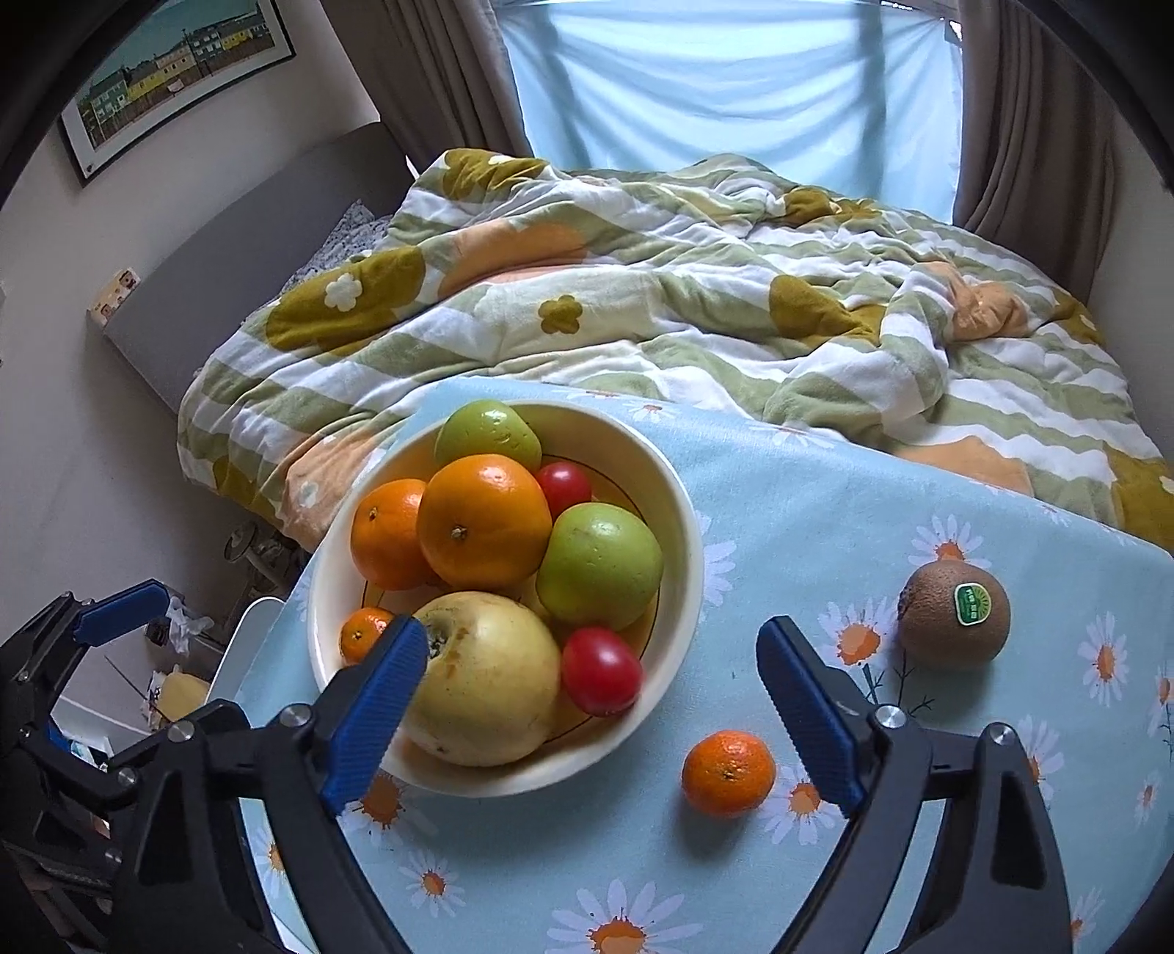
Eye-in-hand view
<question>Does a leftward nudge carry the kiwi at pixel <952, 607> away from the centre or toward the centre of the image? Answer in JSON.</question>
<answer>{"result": "toward the centre"}</answer>
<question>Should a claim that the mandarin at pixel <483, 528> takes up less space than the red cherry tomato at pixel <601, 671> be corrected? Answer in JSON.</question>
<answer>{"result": "yes"}</answer>
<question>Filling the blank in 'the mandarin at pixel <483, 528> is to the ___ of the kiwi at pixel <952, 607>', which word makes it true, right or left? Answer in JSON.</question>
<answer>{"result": "left"}</answer>
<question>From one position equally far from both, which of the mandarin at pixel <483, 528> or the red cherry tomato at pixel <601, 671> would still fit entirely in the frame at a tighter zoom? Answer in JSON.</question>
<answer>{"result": "the red cherry tomato"}</answer>
